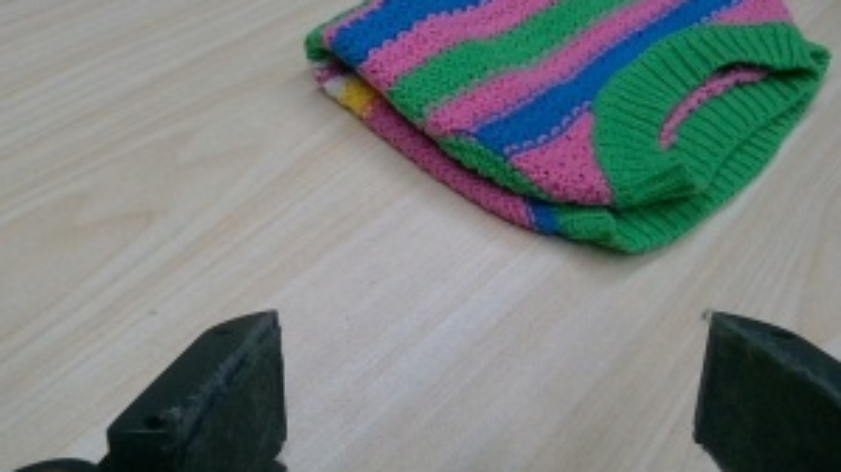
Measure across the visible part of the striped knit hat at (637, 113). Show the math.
Physical size ~ 15.9 cm
Edges: (355, 113), (800, 113)
Size in pixels = 800 - 355 = 445 px
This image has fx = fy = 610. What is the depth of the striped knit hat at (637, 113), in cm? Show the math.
Depth = focal length * physical size / size in pixels = 610 * 15.9 / 445 = 21.8 cm
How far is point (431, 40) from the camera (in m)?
0.198
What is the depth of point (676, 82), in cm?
21.2
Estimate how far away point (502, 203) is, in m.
0.184
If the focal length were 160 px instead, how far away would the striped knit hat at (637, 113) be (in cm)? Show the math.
Depth = focal length * physical size / size in pixels = 160 * 15.9 / 445 = 5.7 cm
